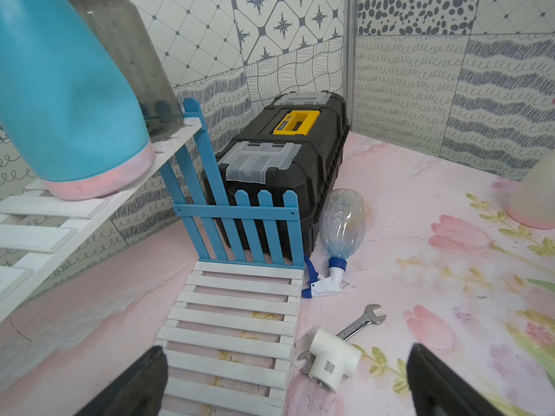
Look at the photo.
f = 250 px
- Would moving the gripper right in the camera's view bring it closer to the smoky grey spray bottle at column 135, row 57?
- No.
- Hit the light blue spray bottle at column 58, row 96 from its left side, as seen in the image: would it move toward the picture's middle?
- Yes.
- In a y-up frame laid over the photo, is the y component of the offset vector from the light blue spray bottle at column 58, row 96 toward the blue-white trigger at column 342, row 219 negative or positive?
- Negative.
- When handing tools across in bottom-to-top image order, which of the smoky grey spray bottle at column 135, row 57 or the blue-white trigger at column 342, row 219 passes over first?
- The blue-white trigger.
